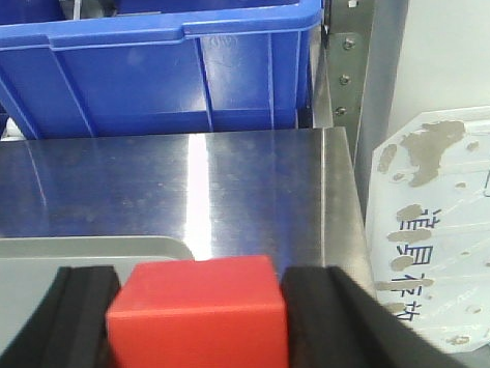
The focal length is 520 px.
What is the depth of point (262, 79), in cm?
50.4
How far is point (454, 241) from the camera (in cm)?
94.5
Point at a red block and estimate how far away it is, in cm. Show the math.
Location: (199, 329)
Endpoints: (113, 350), (286, 342)
Size in the image = sqrt((286 - 113)^2 + (350 - 342)^2) = 173 px
Physical size: about 3.2 cm
Depth = focal length * physical size / size in the image = 520 * 3.2 / 173 = 9.6 cm
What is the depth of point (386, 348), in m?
0.080
